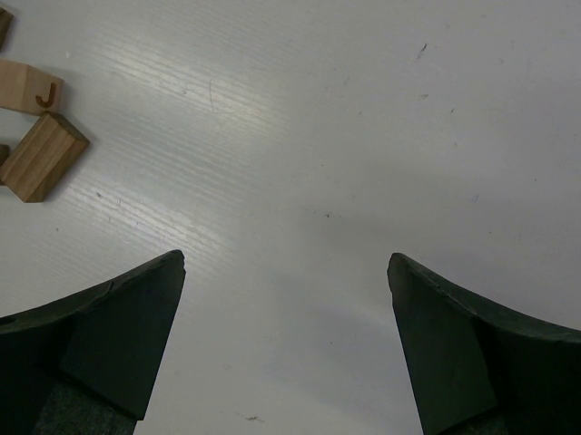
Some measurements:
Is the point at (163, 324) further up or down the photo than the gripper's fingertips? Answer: Down.
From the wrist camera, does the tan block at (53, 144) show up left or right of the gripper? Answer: Left.
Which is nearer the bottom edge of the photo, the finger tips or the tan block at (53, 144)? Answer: The finger tips.
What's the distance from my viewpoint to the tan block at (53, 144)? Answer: Roughly 0.239m.
